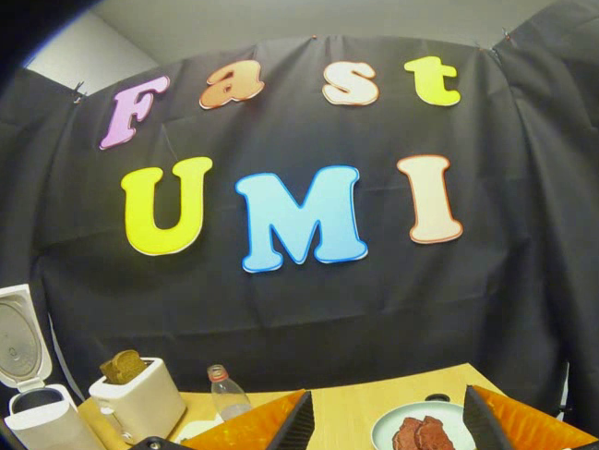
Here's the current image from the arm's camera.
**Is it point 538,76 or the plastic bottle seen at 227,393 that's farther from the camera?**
Point 538,76 is more distant.

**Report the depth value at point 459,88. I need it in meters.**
It's roughly 0.842 m from the lens.

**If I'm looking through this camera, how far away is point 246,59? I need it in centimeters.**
Somewhere near 93.0 cm.

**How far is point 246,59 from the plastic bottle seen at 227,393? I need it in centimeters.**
Somewhere around 111.5 cm.

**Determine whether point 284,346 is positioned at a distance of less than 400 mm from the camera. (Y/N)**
N

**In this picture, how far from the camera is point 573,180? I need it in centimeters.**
It's roughly 54.7 cm from the lens.

